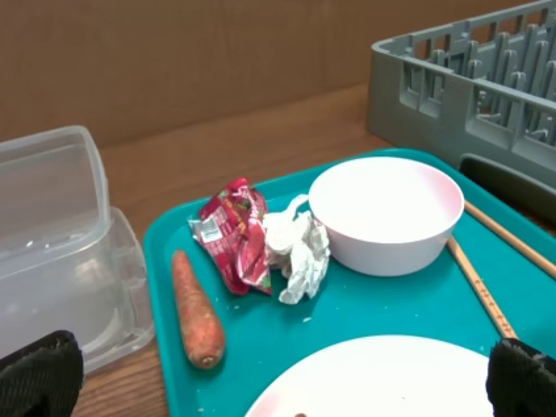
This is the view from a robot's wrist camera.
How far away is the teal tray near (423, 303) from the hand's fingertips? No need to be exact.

237 millimetres

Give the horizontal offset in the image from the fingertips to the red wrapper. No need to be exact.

52 millimetres to the left

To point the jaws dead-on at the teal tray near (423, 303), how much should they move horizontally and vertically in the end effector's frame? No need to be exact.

100 millimetres to the right and 127 millimetres down

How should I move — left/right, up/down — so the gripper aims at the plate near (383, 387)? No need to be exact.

57 millimetres to the right and 131 millimetres down

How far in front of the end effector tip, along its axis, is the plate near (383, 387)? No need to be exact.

103 millimetres

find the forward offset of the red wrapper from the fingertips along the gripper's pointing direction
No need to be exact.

266 millimetres

